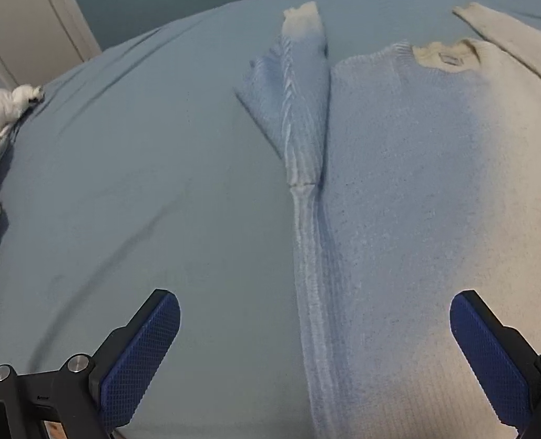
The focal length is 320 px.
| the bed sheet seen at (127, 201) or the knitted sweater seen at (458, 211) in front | the knitted sweater |
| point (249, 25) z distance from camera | 64cm |
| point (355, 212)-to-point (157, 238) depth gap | 6cm |
